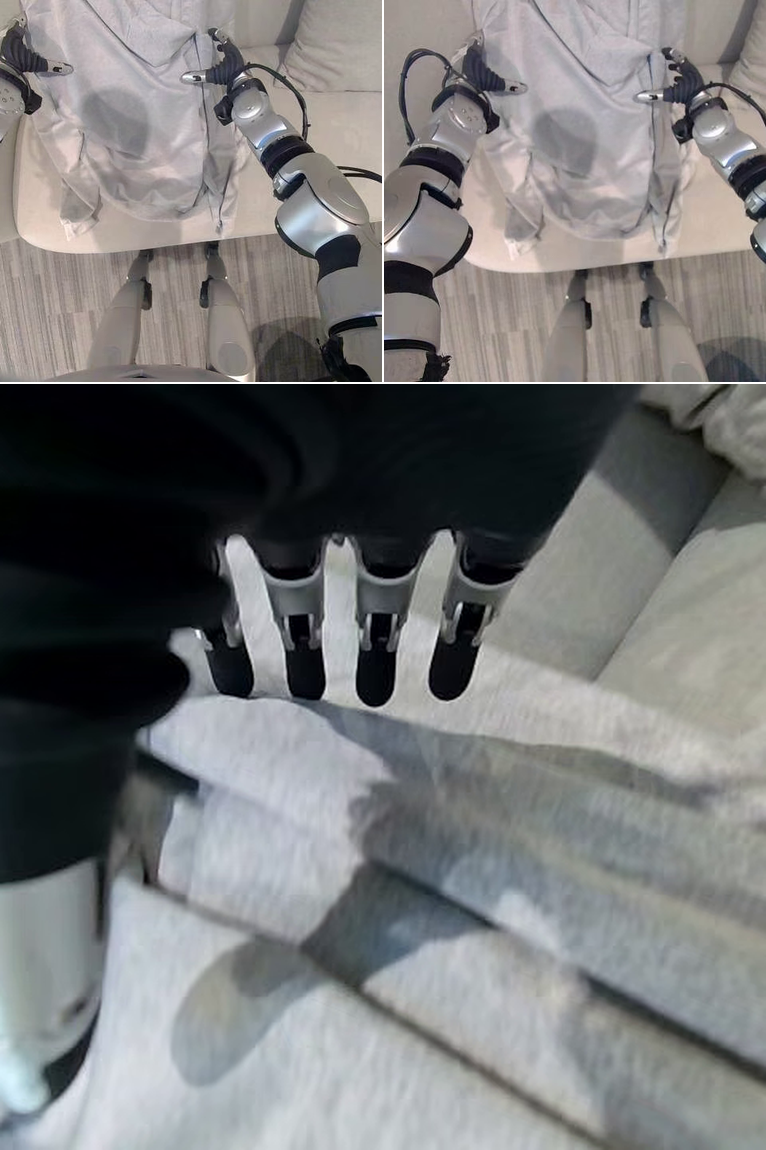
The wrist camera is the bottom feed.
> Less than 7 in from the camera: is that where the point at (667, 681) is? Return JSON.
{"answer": false}
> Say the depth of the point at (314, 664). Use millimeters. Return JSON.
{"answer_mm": 159}
